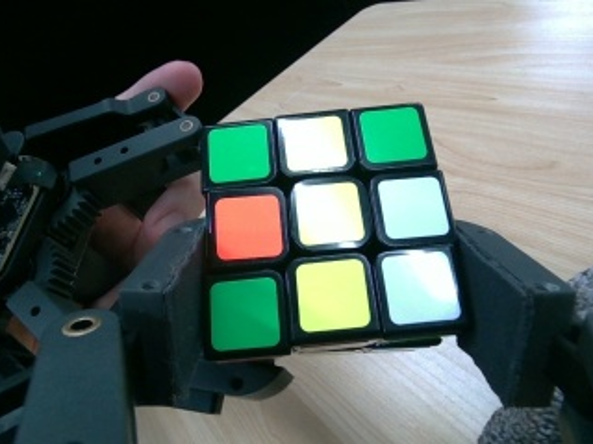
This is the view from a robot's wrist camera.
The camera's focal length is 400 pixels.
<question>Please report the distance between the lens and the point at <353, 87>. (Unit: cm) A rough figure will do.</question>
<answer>~44 cm</answer>
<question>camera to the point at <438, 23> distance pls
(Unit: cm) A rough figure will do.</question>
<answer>~47 cm</answer>
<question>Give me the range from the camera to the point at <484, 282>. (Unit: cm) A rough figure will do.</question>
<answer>~8 cm</answer>
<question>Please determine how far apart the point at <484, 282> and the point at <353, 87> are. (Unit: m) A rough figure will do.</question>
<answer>~0.39 m</answer>
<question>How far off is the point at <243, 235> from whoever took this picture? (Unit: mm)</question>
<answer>~90 mm</answer>
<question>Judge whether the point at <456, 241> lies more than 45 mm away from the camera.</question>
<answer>yes</answer>
